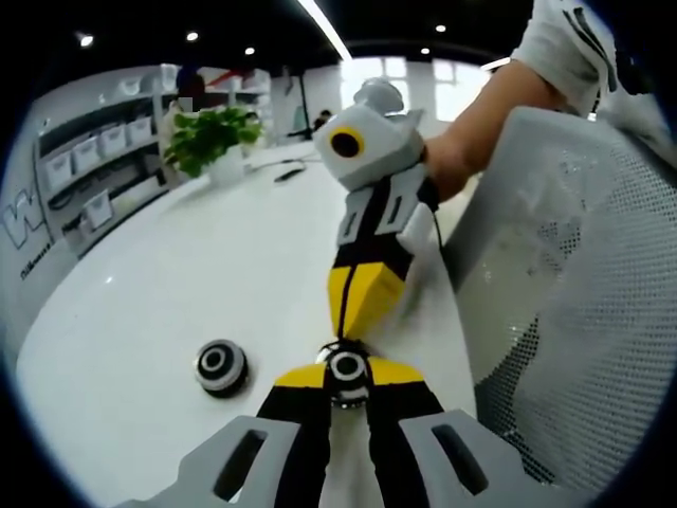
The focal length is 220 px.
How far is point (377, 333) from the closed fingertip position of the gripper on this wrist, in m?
0.05

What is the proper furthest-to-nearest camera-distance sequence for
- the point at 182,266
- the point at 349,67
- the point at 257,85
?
the point at 349,67 → the point at 257,85 → the point at 182,266

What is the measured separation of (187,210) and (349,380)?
63.3cm

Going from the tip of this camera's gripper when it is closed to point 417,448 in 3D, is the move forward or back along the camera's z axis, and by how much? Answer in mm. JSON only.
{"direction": "back", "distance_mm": 73}

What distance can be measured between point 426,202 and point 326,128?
0.09m

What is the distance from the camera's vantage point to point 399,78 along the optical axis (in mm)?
3517

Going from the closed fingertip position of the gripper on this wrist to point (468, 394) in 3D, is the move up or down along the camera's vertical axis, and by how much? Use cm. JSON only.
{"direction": "down", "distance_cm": 2.6}

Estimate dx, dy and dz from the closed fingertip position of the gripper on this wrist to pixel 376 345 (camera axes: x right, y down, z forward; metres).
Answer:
(0.019, 0.002, 0.036)

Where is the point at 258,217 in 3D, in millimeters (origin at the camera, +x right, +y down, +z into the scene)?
(-150, -76, 370)

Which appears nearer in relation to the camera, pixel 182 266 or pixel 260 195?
pixel 182 266

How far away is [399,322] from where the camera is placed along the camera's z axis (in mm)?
166

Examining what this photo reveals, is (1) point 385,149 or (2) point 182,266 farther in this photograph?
(2) point 182,266

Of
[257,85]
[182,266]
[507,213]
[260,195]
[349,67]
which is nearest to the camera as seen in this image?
[507,213]

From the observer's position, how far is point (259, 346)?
15.7 centimetres

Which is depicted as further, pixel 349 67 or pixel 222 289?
pixel 349 67

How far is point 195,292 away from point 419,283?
242 millimetres

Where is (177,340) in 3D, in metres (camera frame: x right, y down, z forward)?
(-0.158, 0.075, 0.159)

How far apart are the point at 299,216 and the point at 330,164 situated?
184 millimetres

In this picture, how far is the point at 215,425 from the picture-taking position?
0.10 meters

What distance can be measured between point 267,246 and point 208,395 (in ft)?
0.66

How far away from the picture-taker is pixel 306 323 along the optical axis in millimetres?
174

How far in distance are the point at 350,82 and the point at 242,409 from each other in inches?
210.43

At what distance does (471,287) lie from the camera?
7.97 inches

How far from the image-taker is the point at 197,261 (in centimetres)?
27.0

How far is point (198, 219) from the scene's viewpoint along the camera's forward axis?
42.2 centimetres

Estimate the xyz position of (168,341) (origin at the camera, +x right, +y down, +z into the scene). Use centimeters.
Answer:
(-16.9, 7.7, 15.8)

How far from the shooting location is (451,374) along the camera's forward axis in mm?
124
